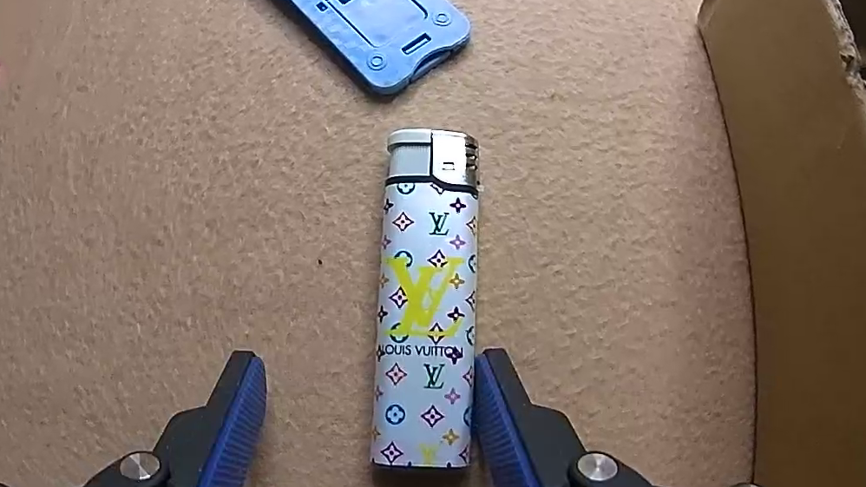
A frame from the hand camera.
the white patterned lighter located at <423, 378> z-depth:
12cm
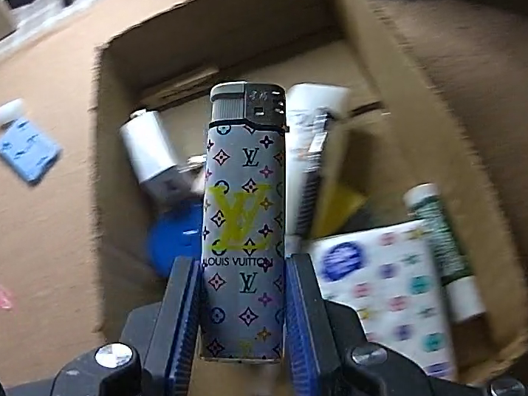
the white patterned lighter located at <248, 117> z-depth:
13cm
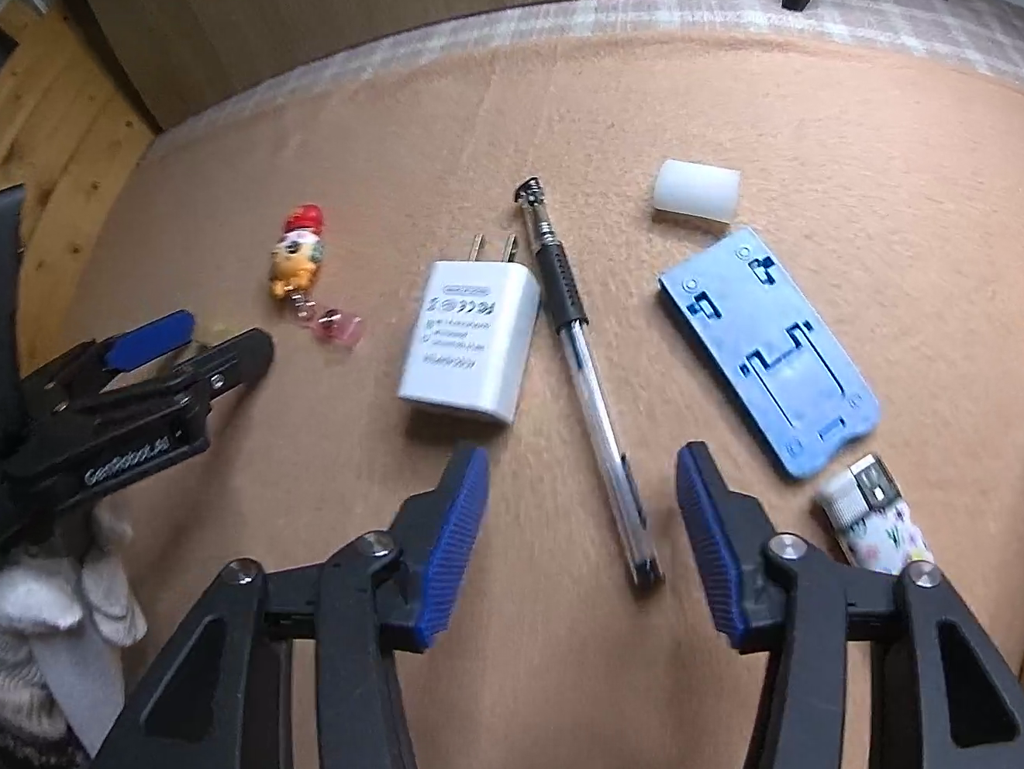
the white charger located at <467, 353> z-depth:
14cm
